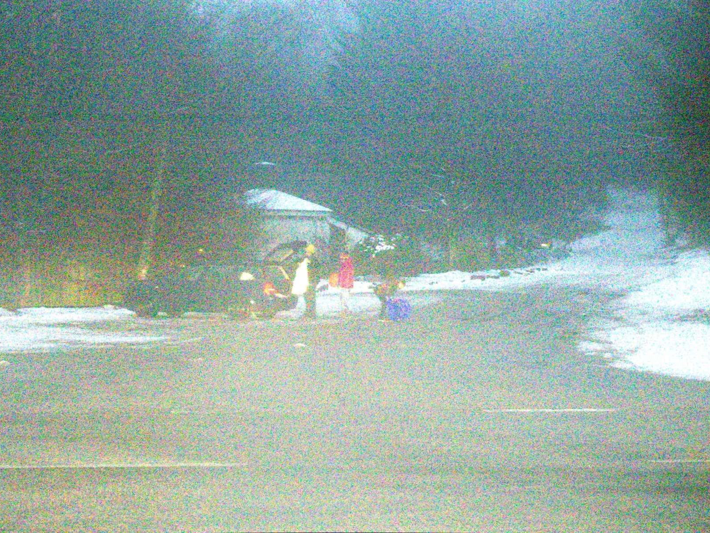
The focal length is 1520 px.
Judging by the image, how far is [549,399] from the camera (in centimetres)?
1652

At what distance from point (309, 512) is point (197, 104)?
108 ft

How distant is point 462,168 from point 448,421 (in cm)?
5448

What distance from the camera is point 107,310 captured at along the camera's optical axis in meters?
39.3

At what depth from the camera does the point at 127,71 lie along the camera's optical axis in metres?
36.6

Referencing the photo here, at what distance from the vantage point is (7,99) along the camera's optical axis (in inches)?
1467

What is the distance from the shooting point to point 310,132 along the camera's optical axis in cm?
4075

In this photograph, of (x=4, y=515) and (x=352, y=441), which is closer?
(x=4, y=515)

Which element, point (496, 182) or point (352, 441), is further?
point (496, 182)

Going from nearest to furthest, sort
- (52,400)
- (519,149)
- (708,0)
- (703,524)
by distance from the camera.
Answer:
1. (703,524)
2. (52,400)
3. (708,0)
4. (519,149)

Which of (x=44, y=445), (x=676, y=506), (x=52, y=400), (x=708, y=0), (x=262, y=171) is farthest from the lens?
(x=262, y=171)

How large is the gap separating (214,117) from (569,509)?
33.2 meters

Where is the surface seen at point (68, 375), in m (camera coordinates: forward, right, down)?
(19.14, -3.62, 1.36)

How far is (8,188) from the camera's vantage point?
118ft

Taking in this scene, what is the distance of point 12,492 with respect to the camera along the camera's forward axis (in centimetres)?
955

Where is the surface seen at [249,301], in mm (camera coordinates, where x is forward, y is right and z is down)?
(36330, -2536, 832)

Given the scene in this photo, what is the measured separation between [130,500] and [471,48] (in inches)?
2348

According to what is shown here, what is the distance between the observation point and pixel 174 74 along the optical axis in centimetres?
3694

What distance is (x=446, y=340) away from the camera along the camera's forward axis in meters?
28.8

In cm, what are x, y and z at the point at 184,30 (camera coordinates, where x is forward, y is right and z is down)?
(4135, -465, -638)

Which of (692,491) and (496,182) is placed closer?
(692,491)

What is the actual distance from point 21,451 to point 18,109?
26.9 meters

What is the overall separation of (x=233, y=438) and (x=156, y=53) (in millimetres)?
24841
